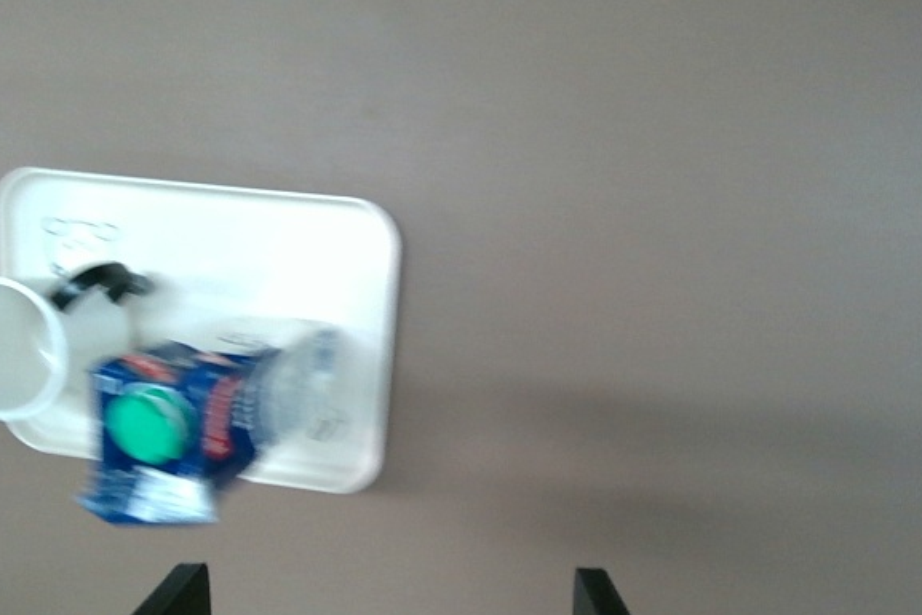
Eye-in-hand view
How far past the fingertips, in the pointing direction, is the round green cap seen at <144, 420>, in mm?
113mm.
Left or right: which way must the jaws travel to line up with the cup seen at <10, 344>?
Left.
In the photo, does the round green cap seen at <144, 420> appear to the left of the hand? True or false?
True.
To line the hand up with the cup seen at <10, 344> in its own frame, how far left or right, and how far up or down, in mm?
297mm to the left / 37mm up.
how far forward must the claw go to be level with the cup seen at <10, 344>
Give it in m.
0.289m.
